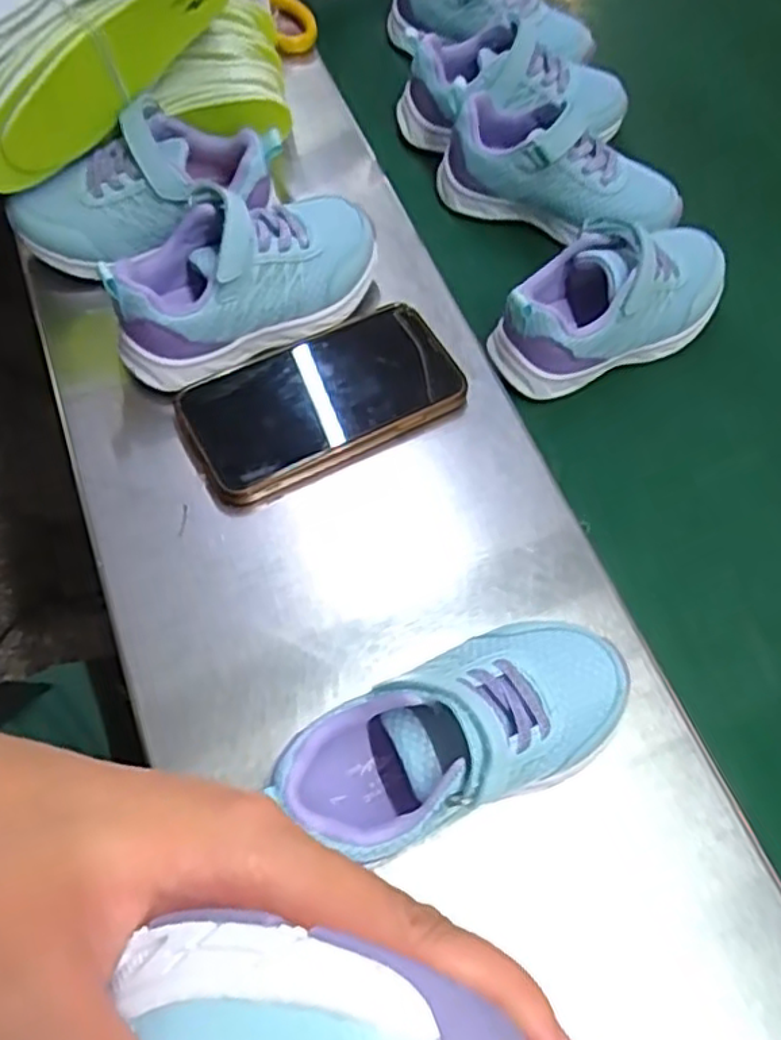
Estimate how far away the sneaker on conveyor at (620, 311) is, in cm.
47.1
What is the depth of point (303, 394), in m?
0.431
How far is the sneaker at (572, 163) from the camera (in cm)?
52.2
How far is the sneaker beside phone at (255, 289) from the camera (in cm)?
44.3
